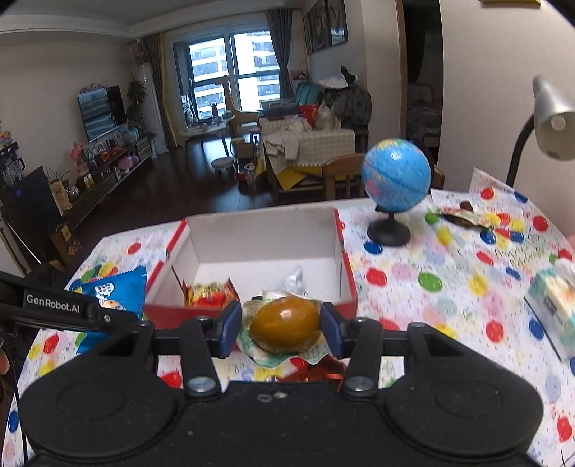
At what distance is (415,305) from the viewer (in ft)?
1.27

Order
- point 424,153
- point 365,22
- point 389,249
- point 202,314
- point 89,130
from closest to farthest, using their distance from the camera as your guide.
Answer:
point 202,314
point 424,153
point 389,249
point 365,22
point 89,130

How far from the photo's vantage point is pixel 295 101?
3.72 meters

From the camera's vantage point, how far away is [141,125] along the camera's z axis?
12.276 feet

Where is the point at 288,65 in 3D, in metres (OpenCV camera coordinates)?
(0.097, -3.107, 3.870)

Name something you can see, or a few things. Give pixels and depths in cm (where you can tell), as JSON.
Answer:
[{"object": "clear wrapper", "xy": [285, 325]}, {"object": "small blue globe", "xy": [395, 178], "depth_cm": 41.9}, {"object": "snack wrapper", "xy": [463, 215], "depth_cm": 52.2}, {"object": "red box", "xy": [344, 302]}, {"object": "tissue pack", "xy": [553, 305]}, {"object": "grey desk lamp", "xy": [550, 119]}]

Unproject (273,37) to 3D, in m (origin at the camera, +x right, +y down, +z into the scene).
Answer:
(-0.161, -3.528, 3.552)

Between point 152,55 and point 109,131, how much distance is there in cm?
170.6

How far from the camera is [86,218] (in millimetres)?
2460

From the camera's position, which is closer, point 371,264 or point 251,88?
point 371,264

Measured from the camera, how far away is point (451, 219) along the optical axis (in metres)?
0.56

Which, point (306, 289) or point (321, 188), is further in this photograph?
point (321, 188)

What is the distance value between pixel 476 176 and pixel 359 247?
1.397ft

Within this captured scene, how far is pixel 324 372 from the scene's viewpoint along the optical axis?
27.8 cm

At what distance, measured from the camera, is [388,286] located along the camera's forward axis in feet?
1.42

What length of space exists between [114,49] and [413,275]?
4.94m

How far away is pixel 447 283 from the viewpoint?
1.361 feet

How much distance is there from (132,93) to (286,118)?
115.79 inches
